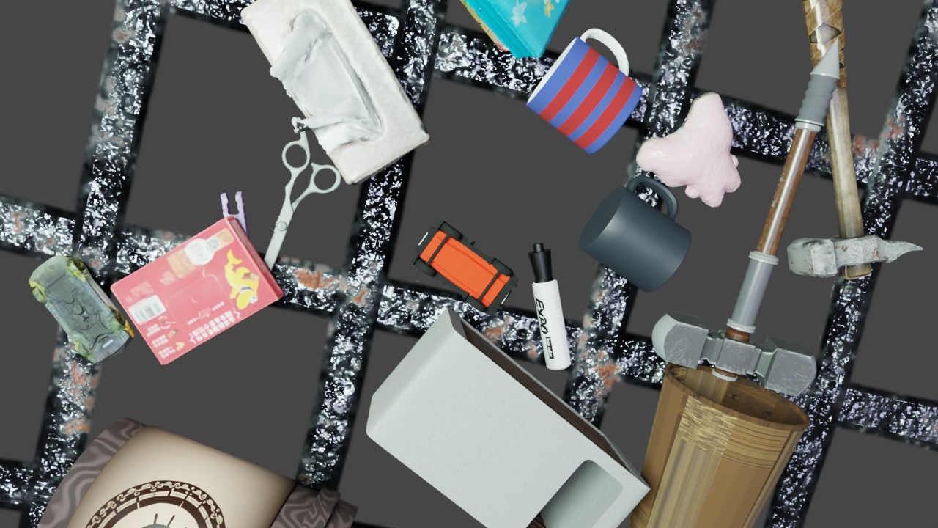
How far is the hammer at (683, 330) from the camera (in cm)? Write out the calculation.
Edges: (838, 49), (653, 349)
Actual size parallel to the image plane ≈ 32.8 cm
Size in the image = √((838 − 653)² + (349 − 49)²) = 352 px
Focal length ≈ 670 px
Depth = focal length × actual size / size in the image = 670 × 32.8 / 352 = 62.4 cm
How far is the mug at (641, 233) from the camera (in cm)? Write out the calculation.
Edges: (599, 204), (683, 260)
Actual size parallel to the image plane ≈ 9.7 cm
Size in the image = √((683 − 599)² + (260 − 204)²) = 101 px
Depth = focal length × actual size / size in the image = 670 × 9.7 / 101 = 64.3 cm
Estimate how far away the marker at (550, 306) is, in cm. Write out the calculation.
Edges: (537, 243), (559, 370)
Actual size parallel to the image plane ≈ 12.7 cm
Size in the image = √((559 − 537)² + (370 − 243)²) = 129 px
Depth = focal length × actual size / size in the image = 670 × 12.7 / 129 = 66.0 cm
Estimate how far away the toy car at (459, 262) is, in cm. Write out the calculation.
Edges: (422, 238), (507, 297)
Actual size parallel to the image plane ≈ 9.8 cm
Size in the image = √((507 − 422)² + (297 − 238)²) = 103 px
Depth = focal length × actual size / size in the image = 670 × 9.8 / 103 = 63.7 cm
